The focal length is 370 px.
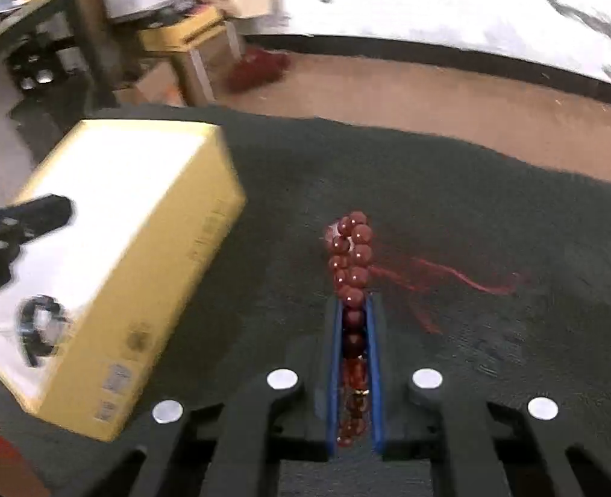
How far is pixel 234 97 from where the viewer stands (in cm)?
145.6

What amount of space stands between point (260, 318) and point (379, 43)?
4.831ft

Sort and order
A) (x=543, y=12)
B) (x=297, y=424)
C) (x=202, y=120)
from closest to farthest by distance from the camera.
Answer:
1. (x=297, y=424)
2. (x=202, y=120)
3. (x=543, y=12)

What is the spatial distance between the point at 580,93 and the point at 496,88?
1.311 feet

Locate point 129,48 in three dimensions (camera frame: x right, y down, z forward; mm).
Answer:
(-772, -807, 1268)

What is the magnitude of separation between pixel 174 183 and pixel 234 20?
149.1 centimetres

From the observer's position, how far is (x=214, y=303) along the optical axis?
0.35 metres

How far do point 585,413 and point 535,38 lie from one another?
56.91 inches

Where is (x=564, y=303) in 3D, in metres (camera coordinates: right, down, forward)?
(0.238, 0.057, 0.281)

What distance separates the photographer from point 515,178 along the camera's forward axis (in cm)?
37.8

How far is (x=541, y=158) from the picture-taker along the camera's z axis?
3.225 ft

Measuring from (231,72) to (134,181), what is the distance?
3.959ft

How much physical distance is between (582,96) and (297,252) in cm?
152.3

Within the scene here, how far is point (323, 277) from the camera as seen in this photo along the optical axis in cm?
34.9

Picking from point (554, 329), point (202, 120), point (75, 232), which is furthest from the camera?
point (202, 120)

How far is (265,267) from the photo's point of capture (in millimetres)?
368

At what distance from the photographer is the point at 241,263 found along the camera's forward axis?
14.78 inches

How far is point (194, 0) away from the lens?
1.19 m

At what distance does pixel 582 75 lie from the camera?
106.4cm

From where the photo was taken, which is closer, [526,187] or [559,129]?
[526,187]

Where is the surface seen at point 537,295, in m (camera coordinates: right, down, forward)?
(0.212, 0.048, 0.293)

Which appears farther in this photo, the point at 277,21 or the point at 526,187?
the point at 277,21

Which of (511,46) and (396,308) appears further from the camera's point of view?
(511,46)
